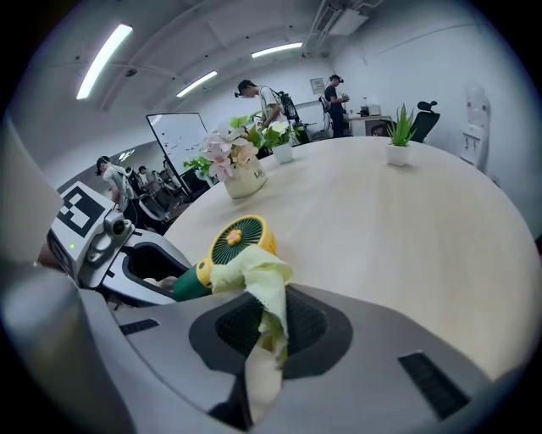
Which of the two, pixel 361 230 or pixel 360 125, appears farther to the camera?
pixel 360 125

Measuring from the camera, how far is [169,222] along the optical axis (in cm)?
262.5

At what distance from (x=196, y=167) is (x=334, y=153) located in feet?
1.423

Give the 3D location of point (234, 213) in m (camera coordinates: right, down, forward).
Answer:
(-0.090, -0.015, 0.285)

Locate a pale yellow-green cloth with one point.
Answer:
[252, 274]

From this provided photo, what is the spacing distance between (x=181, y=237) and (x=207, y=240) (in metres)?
0.125

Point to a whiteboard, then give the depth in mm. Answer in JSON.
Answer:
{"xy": [179, 136], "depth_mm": 1469}

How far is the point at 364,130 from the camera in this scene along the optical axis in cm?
251.9

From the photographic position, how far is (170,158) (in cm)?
132.3

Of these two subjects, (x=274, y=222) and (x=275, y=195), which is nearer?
(x=274, y=222)

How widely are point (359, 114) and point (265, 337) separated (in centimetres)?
390.5

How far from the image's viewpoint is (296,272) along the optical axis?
0.431 feet

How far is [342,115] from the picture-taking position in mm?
2209

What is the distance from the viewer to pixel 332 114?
7.325 ft

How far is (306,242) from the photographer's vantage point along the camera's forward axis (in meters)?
0.158

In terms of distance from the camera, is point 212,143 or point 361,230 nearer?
point 361,230

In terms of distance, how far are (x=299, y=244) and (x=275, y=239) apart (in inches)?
1.41

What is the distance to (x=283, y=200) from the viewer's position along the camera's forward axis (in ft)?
0.831

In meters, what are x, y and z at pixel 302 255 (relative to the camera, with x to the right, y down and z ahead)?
(0.034, 0.042, 0.146)
